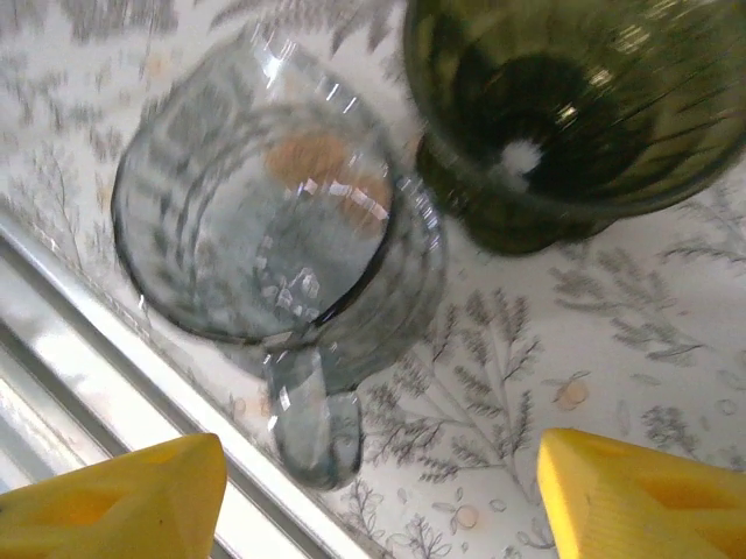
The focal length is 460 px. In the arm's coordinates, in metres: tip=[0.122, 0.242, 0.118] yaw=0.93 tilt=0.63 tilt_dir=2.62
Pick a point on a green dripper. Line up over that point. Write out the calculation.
Green dripper: pixel (571, 105)
Going straight down, the gripper lands at: (402, 406)
Error right in the image ≈ 0.075 m
Error up in the image ≈ 0.122 m
Image right, in the arm's axes = (cos(yaw), sin(yaw)) = (cos(0.93), sin(0.93)) = (0.598, 0.802)
Image up, in the arm's axes = (-sin(yaw), cos(yaw)) = (-0.802, 0.598)
Move = error right · image right + error up · image up = 0.075 · (0.598, 0.802) + 0.122 · (-0.802, 0.598) = (-0.053, 0.133) m
Target = tip + move = (0.122, 0.242) + (-0.053, 0.133) = (0.069, 0.375) m
Length of the move = √((-0.053)² + 0.133²) = 0.143 m
Lined up already (within 0.02 m)? 0.143 ≥ 0.02, so no
